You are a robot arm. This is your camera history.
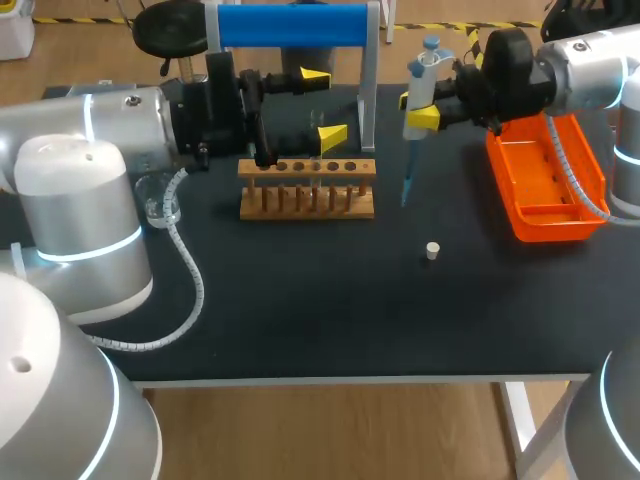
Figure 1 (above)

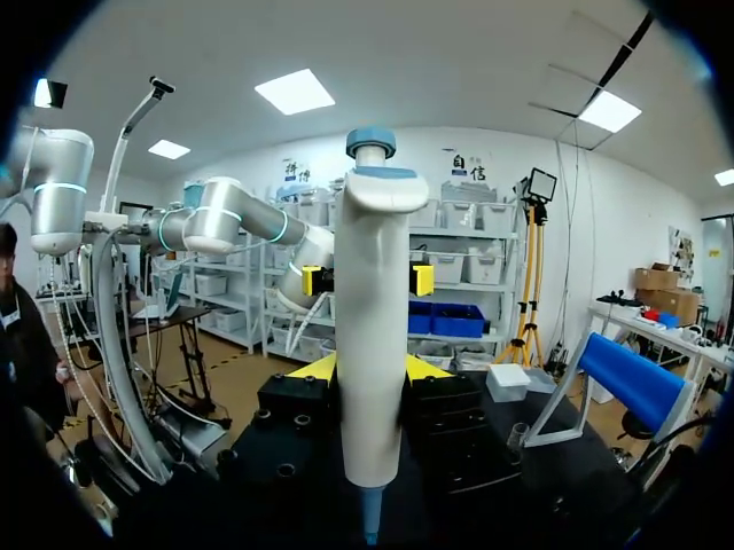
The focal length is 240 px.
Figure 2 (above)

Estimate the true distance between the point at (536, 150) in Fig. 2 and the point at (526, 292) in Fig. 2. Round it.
1.7 metres

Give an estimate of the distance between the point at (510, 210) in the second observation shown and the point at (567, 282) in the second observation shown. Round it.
1.2 metres

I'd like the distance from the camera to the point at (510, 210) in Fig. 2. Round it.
1.7 metres

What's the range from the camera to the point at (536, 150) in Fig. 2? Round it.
2.0 metres

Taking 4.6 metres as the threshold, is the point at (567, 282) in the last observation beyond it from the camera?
no

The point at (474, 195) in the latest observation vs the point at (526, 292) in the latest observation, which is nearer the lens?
the point at (526, 292) in the latest observation

